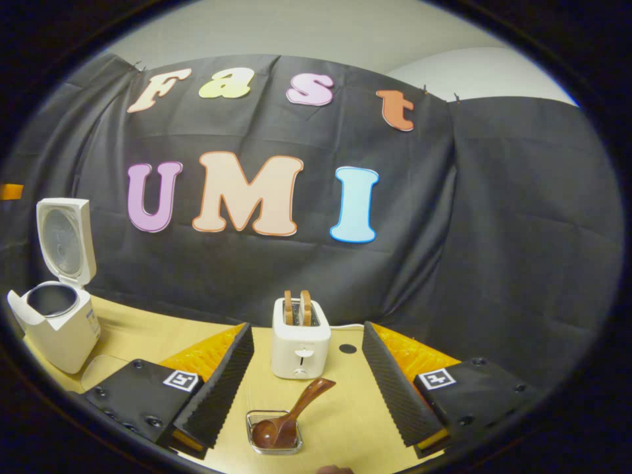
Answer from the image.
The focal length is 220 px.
What's the depth of the surface at (x=464, y=209) in this frame, in cm? 72.9 centimeters
What is the depth value of the surface at (x=446, y=190), in cm? 78.6 centimeters
Guess how far the surface at (x=392, y=148) is from the lens. Measure in cm. 78.4 centimeters
Given the surface at (x=447, y=114) and the surface at (x=259, y=306), return the one farther from the camera. The surface at (x=447, y=114)
